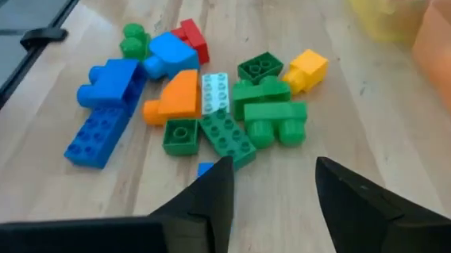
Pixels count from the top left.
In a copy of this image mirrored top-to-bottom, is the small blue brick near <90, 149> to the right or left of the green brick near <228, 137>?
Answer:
left
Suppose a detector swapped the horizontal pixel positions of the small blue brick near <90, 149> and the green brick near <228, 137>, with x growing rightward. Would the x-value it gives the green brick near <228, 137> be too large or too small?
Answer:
too small
